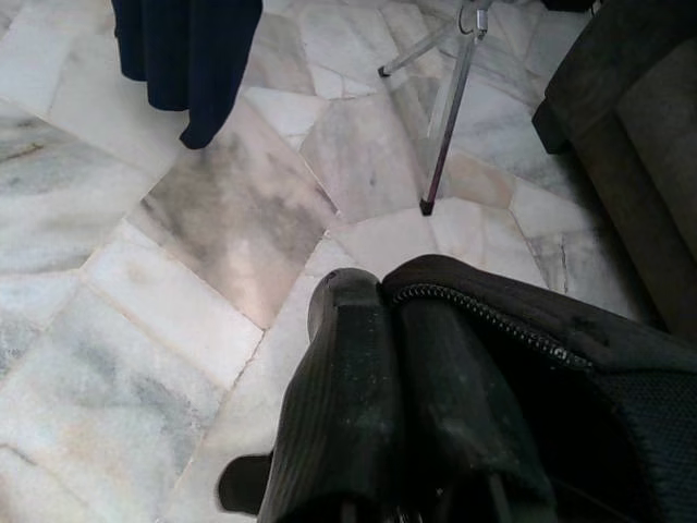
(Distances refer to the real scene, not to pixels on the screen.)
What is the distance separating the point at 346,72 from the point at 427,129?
0.236m

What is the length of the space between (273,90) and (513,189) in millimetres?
598

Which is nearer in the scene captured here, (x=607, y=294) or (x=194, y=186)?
(x=194, y=186)

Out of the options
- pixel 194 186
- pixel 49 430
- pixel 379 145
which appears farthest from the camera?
pixel 379 145

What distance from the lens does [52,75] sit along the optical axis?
2.699ft

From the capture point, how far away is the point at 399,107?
1051 millimetres

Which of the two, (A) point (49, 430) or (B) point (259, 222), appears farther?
(B) point (259, 222)

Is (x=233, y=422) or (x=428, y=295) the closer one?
(x=428, y=295)

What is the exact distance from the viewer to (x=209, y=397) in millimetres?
672

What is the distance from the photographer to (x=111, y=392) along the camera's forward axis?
0.634 metres

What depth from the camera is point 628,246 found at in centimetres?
95.0

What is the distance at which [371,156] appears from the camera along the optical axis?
962 mm

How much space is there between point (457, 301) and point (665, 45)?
3.446 ft

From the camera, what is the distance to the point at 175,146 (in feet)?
2.726

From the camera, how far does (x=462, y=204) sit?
977mm

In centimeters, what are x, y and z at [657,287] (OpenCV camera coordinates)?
(63.1, 5.2, 90.6)

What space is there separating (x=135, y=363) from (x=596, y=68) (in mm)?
1078

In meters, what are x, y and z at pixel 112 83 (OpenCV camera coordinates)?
(-0.468, -0.348, 0.851)

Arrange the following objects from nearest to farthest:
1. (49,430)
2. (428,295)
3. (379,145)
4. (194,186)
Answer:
(428,295)
(49,430)
(194,186)
(379,145)

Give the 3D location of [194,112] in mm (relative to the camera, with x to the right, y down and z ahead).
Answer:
(-249, -235, 689)

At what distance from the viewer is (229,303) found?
738mm

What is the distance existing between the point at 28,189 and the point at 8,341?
10.19 inches

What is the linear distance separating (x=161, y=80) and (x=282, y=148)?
0.839ft
